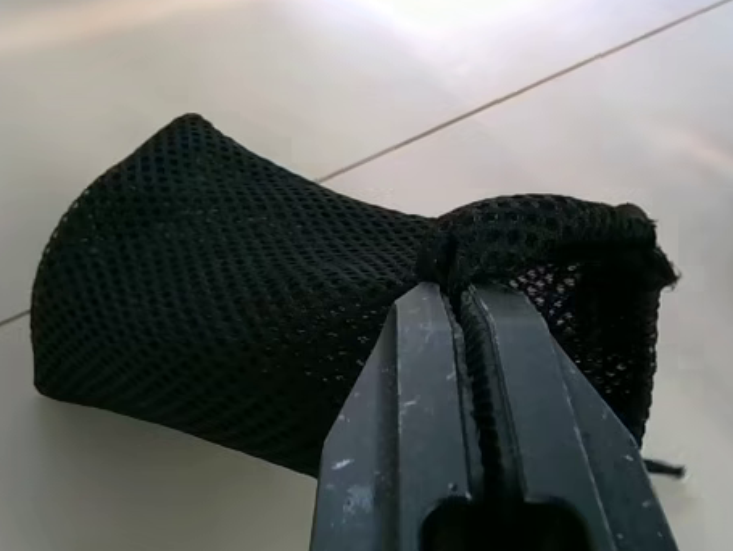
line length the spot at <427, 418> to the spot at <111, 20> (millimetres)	263
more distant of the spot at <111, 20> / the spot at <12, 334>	spot at <111, 20>
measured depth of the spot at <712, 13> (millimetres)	391
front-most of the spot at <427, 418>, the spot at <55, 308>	spot at <427, 418>
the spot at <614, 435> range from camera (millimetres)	64
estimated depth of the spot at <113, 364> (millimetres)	152
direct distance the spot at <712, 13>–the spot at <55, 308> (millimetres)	418
